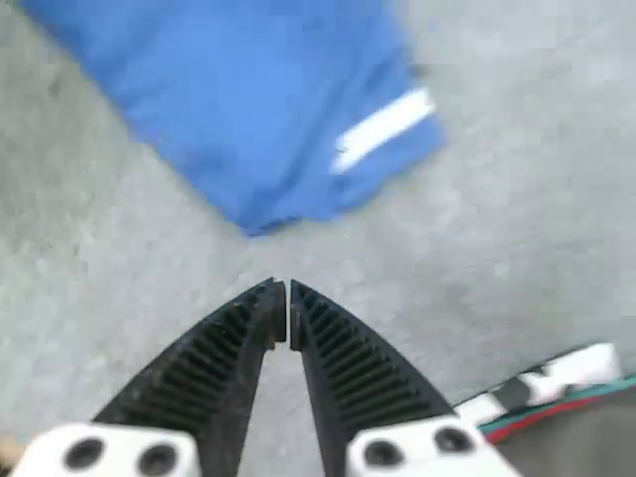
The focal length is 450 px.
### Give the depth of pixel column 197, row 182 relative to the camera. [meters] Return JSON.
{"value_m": 0.211}

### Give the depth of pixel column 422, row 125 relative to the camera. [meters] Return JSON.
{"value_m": 0.206}

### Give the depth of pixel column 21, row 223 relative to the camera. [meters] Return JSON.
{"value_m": 0.216}

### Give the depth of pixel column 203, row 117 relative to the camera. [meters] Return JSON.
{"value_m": 0.201}

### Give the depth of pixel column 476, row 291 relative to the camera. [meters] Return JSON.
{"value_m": 0.237}

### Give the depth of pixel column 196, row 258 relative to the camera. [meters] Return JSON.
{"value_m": 0.225}

